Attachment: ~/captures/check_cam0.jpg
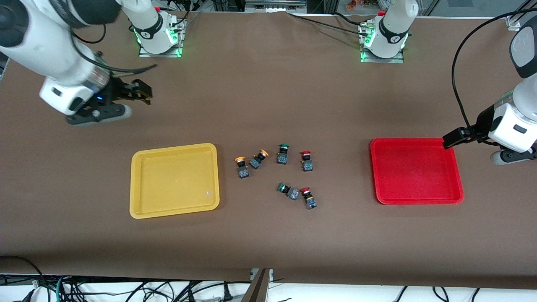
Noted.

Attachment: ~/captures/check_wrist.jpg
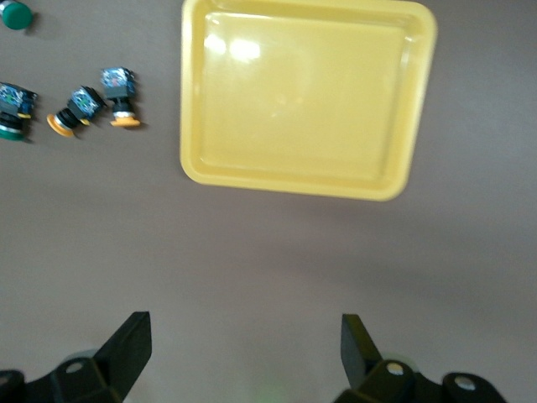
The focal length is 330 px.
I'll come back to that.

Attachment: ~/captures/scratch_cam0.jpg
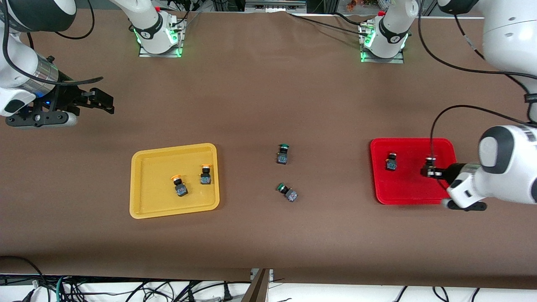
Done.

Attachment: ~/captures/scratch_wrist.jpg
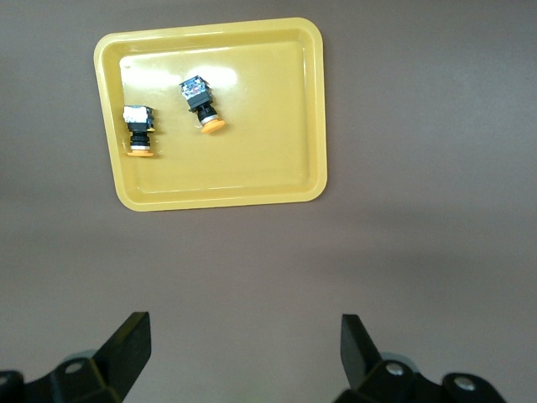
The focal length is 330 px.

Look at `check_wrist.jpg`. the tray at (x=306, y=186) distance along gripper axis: 33.3 centimeters
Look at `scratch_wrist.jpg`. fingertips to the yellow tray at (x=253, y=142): 39.2 centimeters
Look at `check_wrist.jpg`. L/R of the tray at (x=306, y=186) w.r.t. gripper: right
